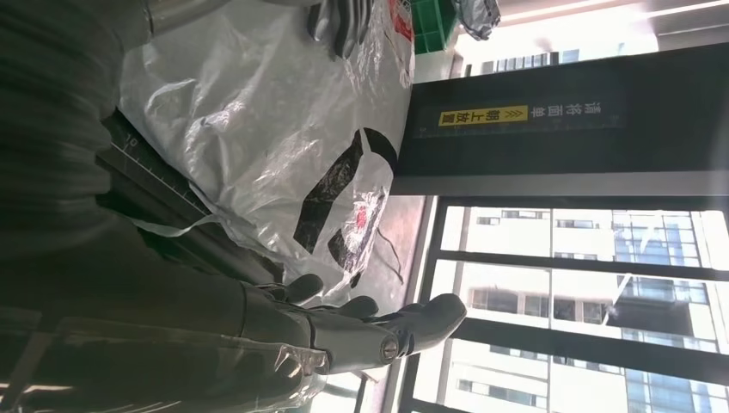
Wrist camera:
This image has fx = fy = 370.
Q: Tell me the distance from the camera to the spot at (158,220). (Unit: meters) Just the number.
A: 0.263
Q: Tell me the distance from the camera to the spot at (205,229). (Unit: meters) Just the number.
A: 0.299
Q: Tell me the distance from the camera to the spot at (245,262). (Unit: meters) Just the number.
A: 0.339
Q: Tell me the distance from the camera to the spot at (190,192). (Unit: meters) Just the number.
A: 0.279
